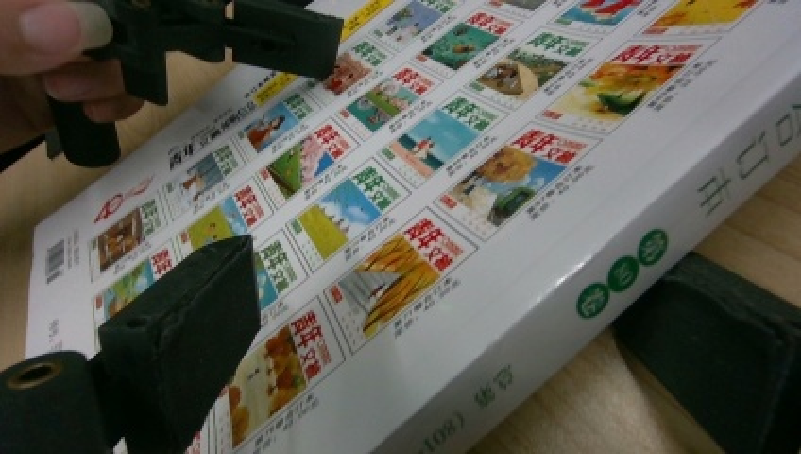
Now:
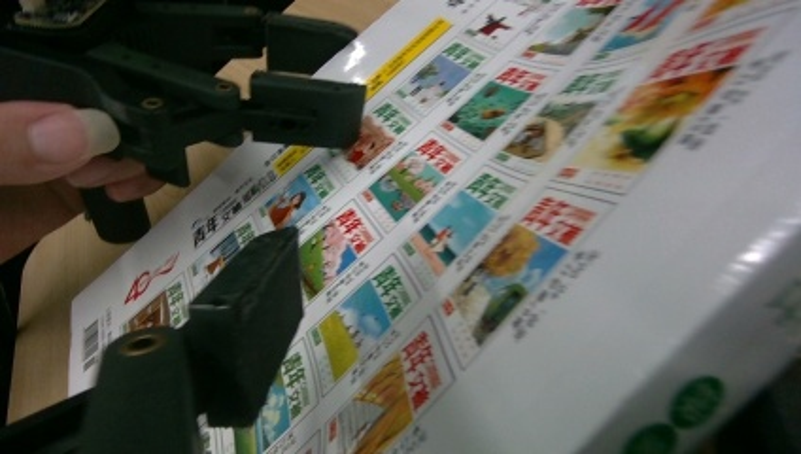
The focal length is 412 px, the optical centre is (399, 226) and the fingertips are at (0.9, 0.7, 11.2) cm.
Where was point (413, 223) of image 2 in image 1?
[391, 133]
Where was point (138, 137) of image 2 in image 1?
[125, 35]
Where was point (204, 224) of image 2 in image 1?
[181, 149]
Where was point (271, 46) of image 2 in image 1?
out of view
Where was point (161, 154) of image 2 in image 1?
[145, 55]
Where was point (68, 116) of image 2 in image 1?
[63, 6]
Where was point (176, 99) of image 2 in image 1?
[163, 5]
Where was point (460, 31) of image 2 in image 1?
out of view
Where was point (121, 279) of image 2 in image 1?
[91, 203]
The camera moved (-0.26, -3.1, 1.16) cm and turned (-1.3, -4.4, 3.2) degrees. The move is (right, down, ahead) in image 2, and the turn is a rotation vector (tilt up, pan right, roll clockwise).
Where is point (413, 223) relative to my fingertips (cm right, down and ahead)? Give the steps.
Same point in image 1: (391, 133)
Lens distortion: small
With the camera's turn undone = (391, 133) rotated by (1.3, 4.4, -3.2) degrees = (417, 123)
Parallax in y = 123 - 223 = -100 px
Pixels from centre = 123 - 226 = -103 px
Depth = (focal length · move down - pixels from centre · move ahead) / parallax = (412 · (-3.1) - (-103) · 1.16) / (-100) = (-1277.2 - (-119.48)) / (-100) = -1157.72 / (-100) = 11.6 cm
Right of the camera = (x - centre x) · depth / focal length = (413 - 399) · 11.6 / 412 = 0.4 cm
Down from the camera = (y - centre y) · depth / focal length = (223 - 226) · 11.6 / 412 = -0.1 cm
From the fingertips = (right, down, depth) - fingertips = (0.4, -0.1, 11.6) - (0.9, 0.7, 11.2) = (-0.5, -0.8, 0.4) cm
Between the fingers? maybe
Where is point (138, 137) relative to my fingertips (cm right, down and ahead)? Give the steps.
Same point in image 1: (125, 35)
Lens distortion: small
With the camera's turn undone = (125, 35) rotated by (1.3, 4.4, -3.2) degrees = (156, 47)
Parallax in y = 47 - 137 = -90 px
Pixels from centre = 47 - 226 = -179 px
Depth = (focal length · move down - pixels from centre · move ahead) / parallax = (412 · (-3.1) - (-179) · 1.16) / (-90) = (-1277.2 - (-207.64)) / (-90) = -1069.56 / (-90) = 11.9 cm
Right of the camera = (x - centre x) · depth / focal length = (138 - 399) · 11.9 / 412 = -7.5 cm
Down from the camera = (y - centre y) · depth / focal length = (137 - 226) · 11.9 / 412 = -2.6 cm
From the fingertips = (right, down, depth) - fingertips = (-7.5, -2.6, 11.9) - (0.9, 0.7, 11.2) = (-8.4, -3.3, 0.7) cm
Between the fingers? no
